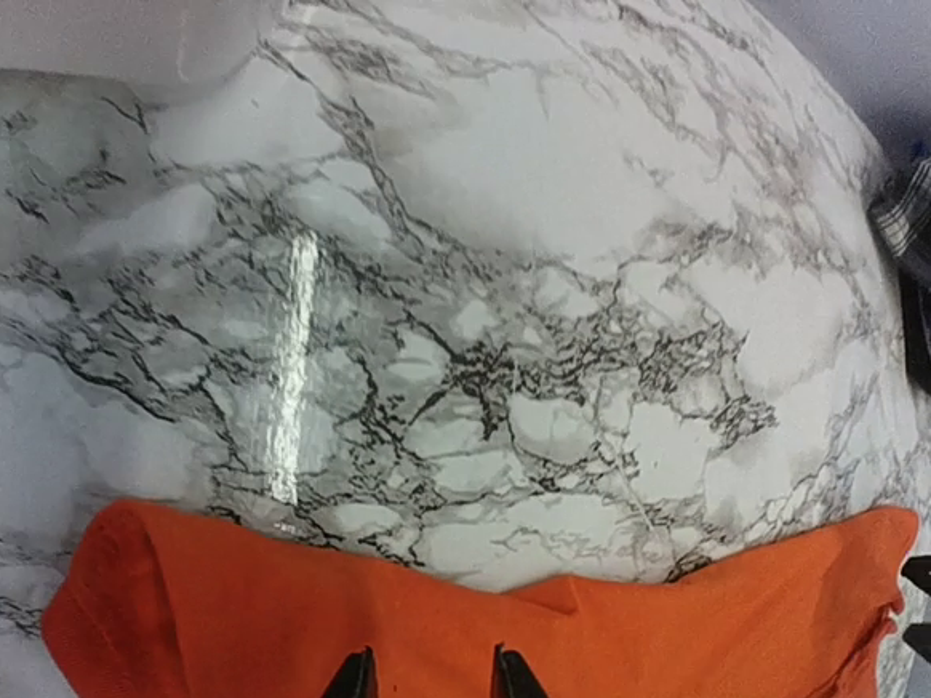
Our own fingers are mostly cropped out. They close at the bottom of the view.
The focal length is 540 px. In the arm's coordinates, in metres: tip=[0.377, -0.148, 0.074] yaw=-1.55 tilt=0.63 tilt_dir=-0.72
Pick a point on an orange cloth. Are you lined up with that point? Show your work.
Orange cloth: pixel (200, 633)
Where the gripper would land if lowered straight down: (348, 590)
Gap right in the image ≈ -0.042 m
Gap up in the image ≈ -0.005 m
Image right, in the arm's axes = (cos(yaw), sin(yaw)) = (cos(-1.55), sin(-1.55)) = (0.021, -1.000)
Image up, in the arm's axes = (-sin(yaw), cos(yaw)) = (1.000, 0.021)
Move = gap right · image right + gap up · image up = -0.042 · (0.021, -1.000) + (-0.005) · (1.000, 0.021) = (-0.006, 0.042) m
Goal = tip + move = (0.377, -0.148) + (-0.006, 0.042) = (0.371, -0.106) m
Length of the move = √((-0.006)² + 0.042²) = 0.042 m
Lined up (within 0.02 m)? 0.042 ≥ 0.02, so no
